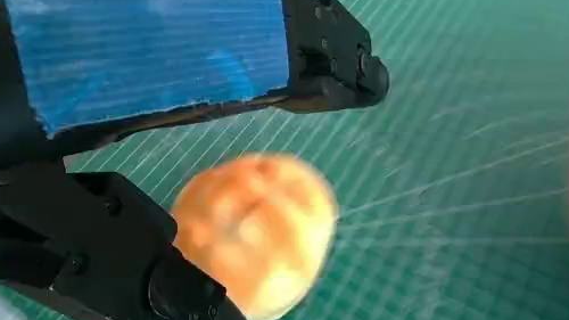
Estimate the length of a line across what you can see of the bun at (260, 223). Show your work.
True size ~ 6.7 cm
Edge pixels: (207, 168), (316, 281)
Apparent size = sqrt((316 - 207)**2 + (281 - 168)**2) = 157 px
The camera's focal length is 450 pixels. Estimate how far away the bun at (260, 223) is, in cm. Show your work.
Distance = focal length * true size / apparent size = 450 * 6.7 / 157 = 19.2 cm
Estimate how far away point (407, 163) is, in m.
0.239
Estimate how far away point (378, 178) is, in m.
0.234
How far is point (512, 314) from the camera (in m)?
0.188
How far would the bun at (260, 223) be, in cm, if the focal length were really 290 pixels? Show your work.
Distance = focal length * true size / apparent size = 290 * 6.7 / 157 = 12.4 cm
